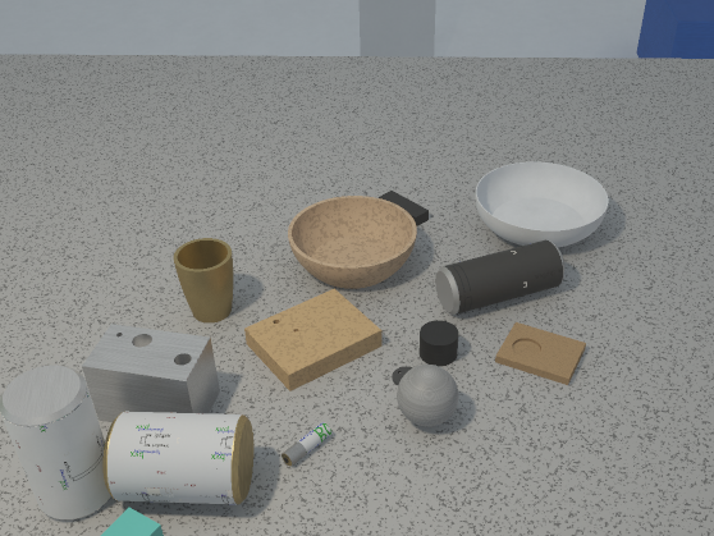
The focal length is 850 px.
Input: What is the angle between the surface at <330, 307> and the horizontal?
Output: 0°
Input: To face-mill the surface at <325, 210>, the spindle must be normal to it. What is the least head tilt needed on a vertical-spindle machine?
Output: 76°
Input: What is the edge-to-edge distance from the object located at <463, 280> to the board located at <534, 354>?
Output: 3.2 centimetres
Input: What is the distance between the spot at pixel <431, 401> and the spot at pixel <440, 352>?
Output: 9.7 centimetres
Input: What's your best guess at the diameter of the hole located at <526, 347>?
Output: 2.9 centimetres
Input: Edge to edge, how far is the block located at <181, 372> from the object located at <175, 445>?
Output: 2.1 centimetres
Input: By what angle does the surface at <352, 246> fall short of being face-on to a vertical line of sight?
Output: 0°
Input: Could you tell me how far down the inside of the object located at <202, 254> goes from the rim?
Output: 7.1 centimetres
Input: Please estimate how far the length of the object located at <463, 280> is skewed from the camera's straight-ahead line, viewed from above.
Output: 70°
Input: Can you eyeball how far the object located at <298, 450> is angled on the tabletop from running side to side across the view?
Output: 47°
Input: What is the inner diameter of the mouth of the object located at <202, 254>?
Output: 5.2 centimetres
